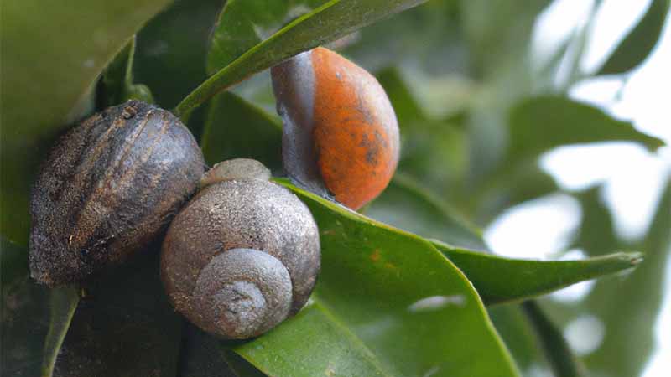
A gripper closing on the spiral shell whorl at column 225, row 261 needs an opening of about 2.0 cm.
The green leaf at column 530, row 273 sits 15.2 cm from the camera.
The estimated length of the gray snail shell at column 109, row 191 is 2.6 cm.
